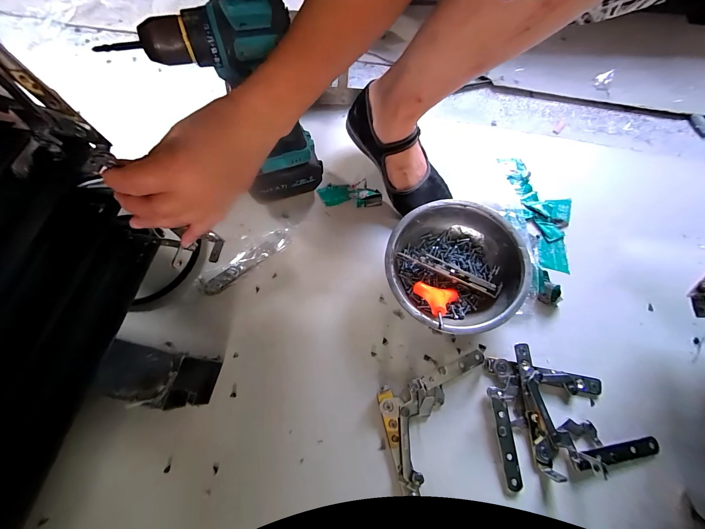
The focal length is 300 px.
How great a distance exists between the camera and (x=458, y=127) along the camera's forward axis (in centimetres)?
58.2

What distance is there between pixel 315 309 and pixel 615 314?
19.83 inches

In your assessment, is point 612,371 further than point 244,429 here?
Yes

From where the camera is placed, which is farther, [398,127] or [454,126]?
[454,126]

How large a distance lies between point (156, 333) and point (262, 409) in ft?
0.656

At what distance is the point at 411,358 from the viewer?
402mm

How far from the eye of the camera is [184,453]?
36.3 cm

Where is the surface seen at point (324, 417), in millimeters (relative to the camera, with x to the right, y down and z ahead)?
(-35, 193, 375)

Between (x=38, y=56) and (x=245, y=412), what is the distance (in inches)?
37.63

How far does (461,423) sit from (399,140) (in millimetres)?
387

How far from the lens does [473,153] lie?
22.31 inches

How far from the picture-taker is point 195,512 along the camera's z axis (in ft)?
1.108

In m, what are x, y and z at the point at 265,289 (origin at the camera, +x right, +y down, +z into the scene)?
(-0.129, 0.037, 0.441)

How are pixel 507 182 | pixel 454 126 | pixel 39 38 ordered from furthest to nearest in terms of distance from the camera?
pixel 39 38, pixel 454 126, pixel 507 182

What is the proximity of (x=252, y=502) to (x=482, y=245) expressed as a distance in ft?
1.437

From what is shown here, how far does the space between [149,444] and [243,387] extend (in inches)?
4.92

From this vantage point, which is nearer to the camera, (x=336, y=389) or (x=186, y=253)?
(x=336, y=389)

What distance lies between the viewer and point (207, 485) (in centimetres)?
34.8

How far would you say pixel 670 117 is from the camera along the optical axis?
55.5 cm

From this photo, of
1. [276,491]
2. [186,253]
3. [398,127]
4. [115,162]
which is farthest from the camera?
[186,253]

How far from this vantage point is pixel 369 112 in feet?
1.476

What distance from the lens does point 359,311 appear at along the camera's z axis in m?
0.427

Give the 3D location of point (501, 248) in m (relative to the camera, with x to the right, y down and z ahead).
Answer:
(0.208, -0.022, 0.414)
